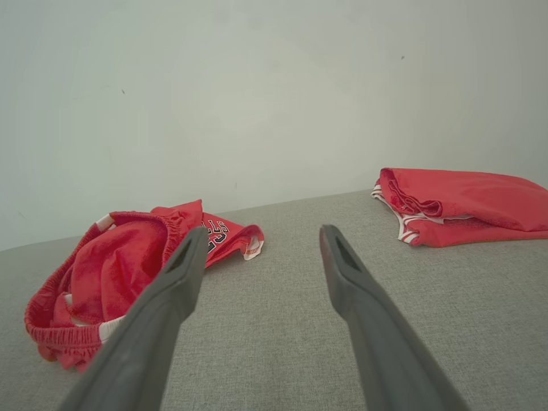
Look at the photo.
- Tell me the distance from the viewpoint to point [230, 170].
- ~0.664 m
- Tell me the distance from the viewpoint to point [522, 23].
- ~0.530 m
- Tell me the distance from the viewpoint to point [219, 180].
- ~0.674 m
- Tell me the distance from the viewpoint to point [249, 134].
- ~0.631 m
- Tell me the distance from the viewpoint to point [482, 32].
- ~0.541 m
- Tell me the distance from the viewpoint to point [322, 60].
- ~0.573 m
